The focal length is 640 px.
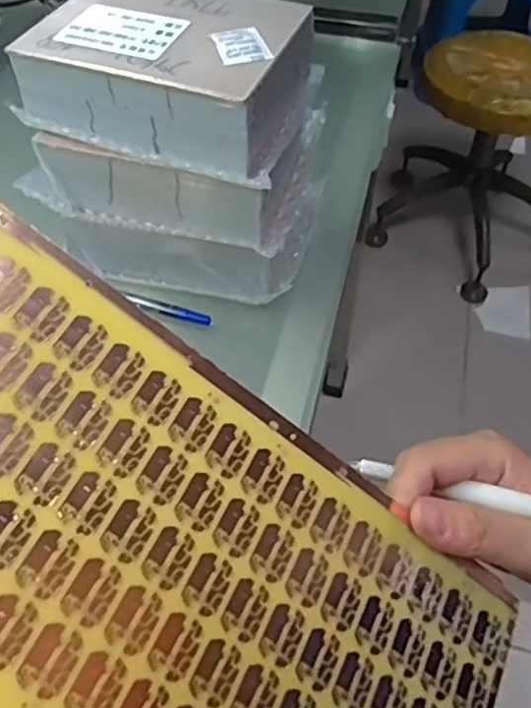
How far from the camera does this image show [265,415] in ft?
0.848

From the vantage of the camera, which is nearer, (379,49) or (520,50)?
(379,49)

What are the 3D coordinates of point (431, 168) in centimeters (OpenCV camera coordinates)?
(40.0, -44.7, 149.3)

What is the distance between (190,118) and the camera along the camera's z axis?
343 millimetres

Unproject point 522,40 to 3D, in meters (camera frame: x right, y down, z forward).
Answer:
(0.504, -0.610, 1.174)

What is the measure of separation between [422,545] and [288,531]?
6.2 cm

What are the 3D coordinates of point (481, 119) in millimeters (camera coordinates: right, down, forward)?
(397, -430, 1124)

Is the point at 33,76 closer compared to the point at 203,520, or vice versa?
the point at 203,520

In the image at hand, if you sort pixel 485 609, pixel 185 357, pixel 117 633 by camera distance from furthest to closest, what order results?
pixel 485 609
pixel 185 357
pixel 117 633

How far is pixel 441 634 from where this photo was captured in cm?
27.6

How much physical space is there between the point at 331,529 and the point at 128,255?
0.848ft

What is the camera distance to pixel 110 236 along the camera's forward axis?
0.436m

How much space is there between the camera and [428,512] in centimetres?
27.5

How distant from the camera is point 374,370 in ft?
4.500

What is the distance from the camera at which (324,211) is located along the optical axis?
511mm

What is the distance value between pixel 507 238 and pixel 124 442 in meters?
1.404

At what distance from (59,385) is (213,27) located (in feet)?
0.841

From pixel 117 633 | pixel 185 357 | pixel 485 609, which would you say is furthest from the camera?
pixel 485 609

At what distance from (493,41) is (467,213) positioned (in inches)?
15.36

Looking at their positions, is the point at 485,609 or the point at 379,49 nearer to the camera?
the point at 485,609

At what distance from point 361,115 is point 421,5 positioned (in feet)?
4.242

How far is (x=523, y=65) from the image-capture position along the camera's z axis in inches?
43.72

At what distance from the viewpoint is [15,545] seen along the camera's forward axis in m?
0.212
